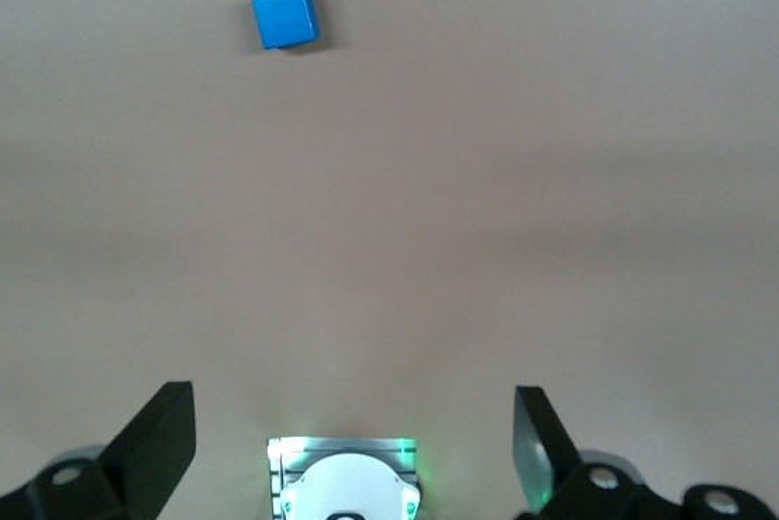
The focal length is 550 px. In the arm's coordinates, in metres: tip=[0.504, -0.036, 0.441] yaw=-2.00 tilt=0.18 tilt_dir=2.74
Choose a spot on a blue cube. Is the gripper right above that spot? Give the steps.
Blue cube: pixel (285, 13)
Going straight down, the gripper lands at: (379, 134)
Gap right in the picture: about -0.084 m
Gap up in the picture: about 0.124 m
Picture right, in the arm's axes = (cos(yaw), sin(yaw)) = (cos(-2.00), sin(-2.00)) = (-0.416, -0.909)
Picture up, in the arm's axes = (-sin(yaw), cos(yaw)) = (0.909, -0.416)
Move = gap right * picture right + gap up * picture up = -0.084 * (-0.416, -0.909) + 0.124 * (0.909, -0.416) = (0.148, 0.025) m
Target = tip + move = (0.504, -0.036) + (0.148, 0.025) = (0.652, -0.011) m
Distance to move = sqrt(0.148^2 + 0.025^2) = 0.150 m
Lined up (within 0.02 m)? 0.150 >= 0.02, so no
